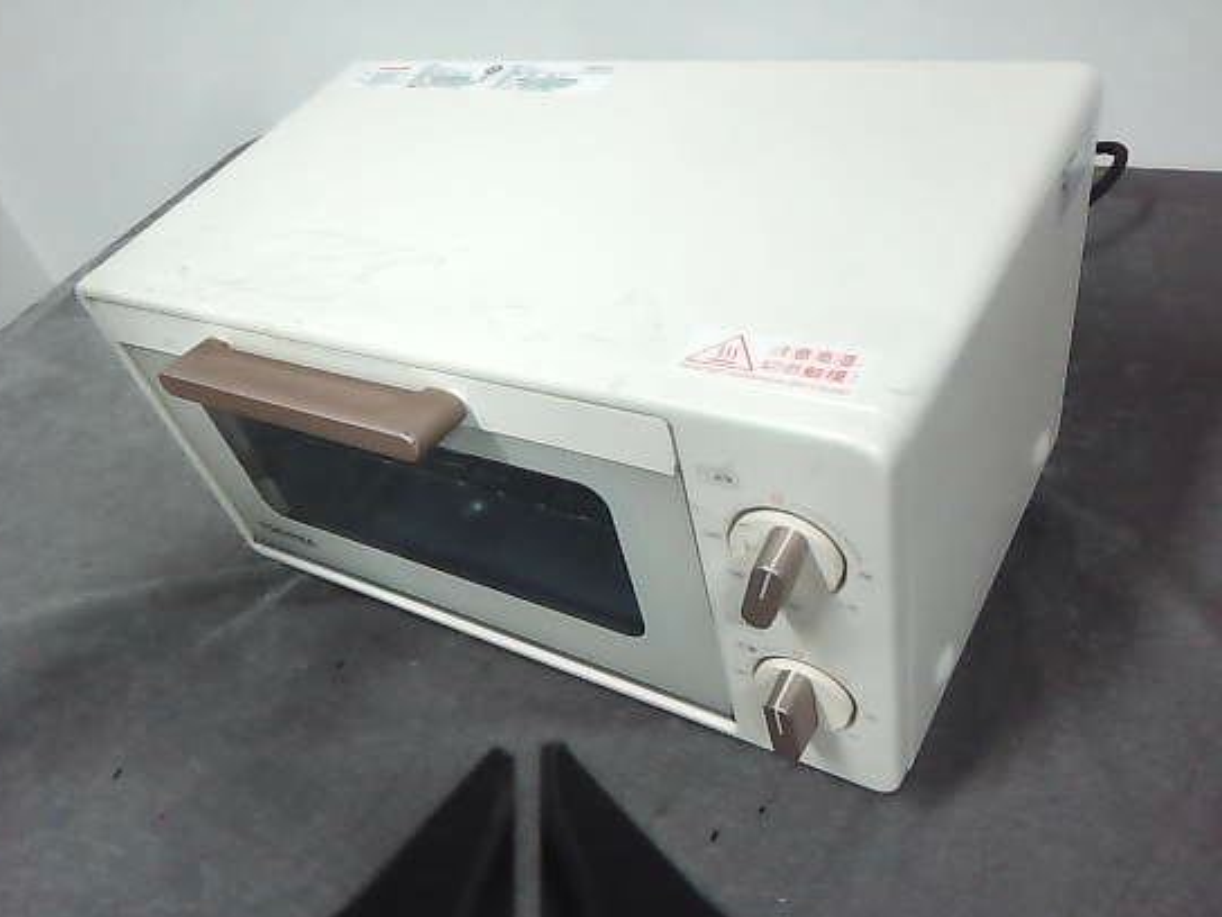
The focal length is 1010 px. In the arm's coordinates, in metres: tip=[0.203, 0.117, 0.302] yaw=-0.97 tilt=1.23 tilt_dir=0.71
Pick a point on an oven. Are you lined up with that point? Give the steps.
Oven: pixel (686, 203)
Where the gripper would land if lowered straight down: below the picture
Gap right in the picture ≈ 0.041 m
Gap up in the picture ≈ 0.274 m
Picture right, in the arm's axes = (cos(yaw), sin(yaw)) = (cos(-0.97), sin(-0.97)) = (0.565, -0.825)
Picture up, in the arm's axes = (-sin(yaw), cos(yaw)) = (0.825, 0.565)
Move = gap right * picture right + gap up * picture up = 0.041 * (0.565, -0.825) + 0.274 * (0.825, 0.565) = (0.249, 0.121) m
New position = tip + move = (0.203, 0.117) + (0.249, 0.121) = (0.452, 0.238) m
Length of the move = sqrt(0.249^2 + 0.121^2) = 0.277 m
Lined up (within 0.02 m)? 0.277 >= 0.02, so no
